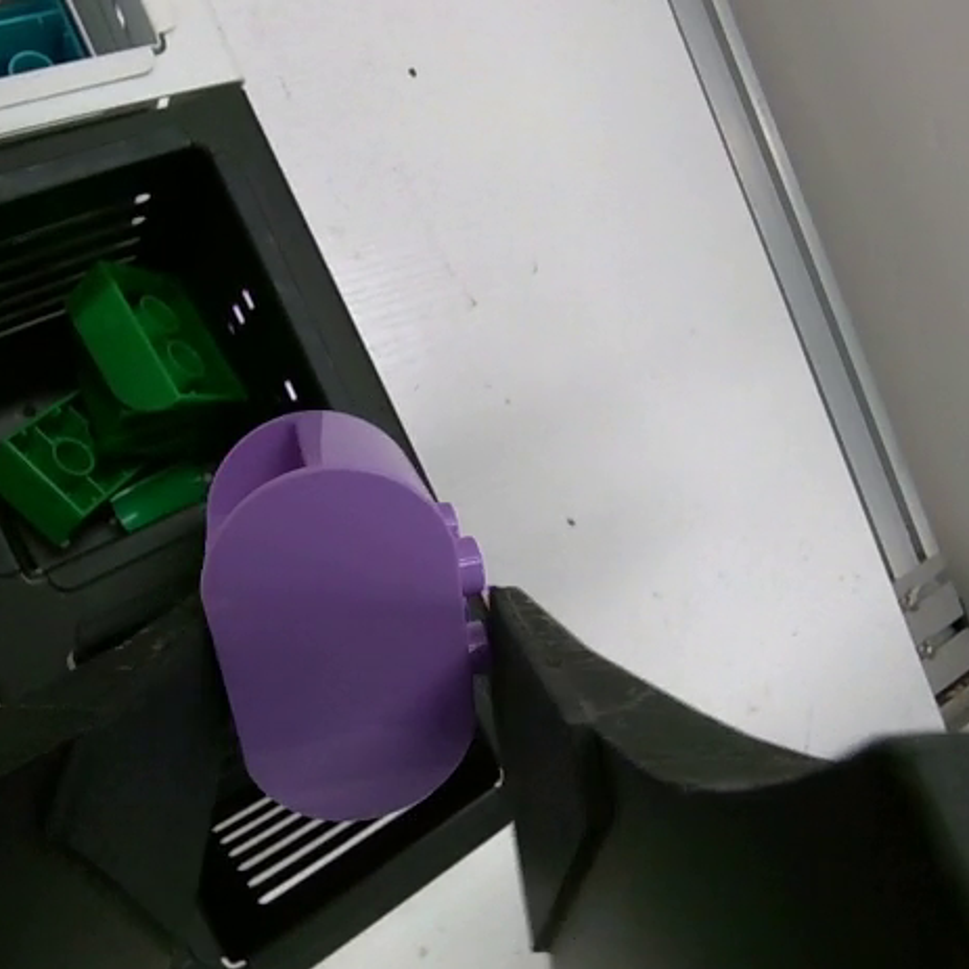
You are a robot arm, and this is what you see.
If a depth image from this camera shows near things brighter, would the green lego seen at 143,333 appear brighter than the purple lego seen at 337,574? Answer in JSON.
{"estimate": "no"}

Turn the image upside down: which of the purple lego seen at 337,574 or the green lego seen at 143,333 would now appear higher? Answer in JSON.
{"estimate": "the purple lego"}

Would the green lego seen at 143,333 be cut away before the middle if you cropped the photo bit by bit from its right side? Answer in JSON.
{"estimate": "no"}

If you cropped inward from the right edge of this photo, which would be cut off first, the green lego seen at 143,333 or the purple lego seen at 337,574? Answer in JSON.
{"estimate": "the purple lego"}

